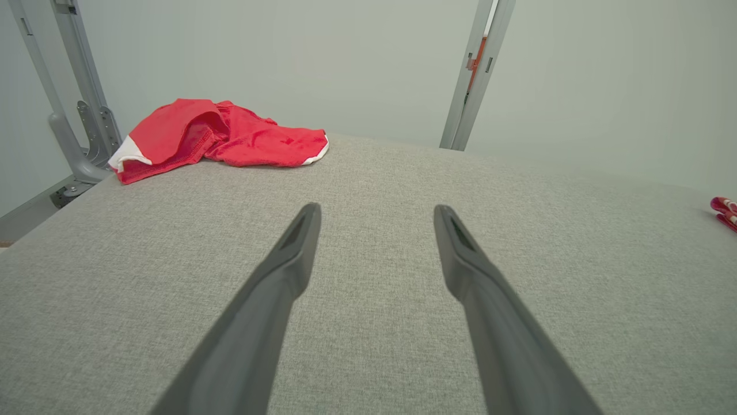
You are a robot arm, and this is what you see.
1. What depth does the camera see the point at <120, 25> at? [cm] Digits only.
67.6
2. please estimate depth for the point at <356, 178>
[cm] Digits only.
35.0
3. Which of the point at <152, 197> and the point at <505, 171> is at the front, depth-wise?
point at <152, 197>
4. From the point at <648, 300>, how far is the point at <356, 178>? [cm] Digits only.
31.5
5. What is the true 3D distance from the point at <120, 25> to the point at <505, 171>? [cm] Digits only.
96.8
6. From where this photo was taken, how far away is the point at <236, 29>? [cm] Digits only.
67.2
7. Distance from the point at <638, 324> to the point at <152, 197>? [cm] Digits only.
47.0
